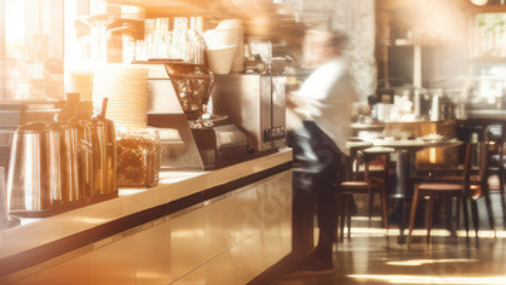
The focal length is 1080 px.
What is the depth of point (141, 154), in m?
4.750
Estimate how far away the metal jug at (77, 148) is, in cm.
390.6
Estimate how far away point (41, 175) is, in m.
3.645
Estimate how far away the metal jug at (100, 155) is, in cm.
418.0
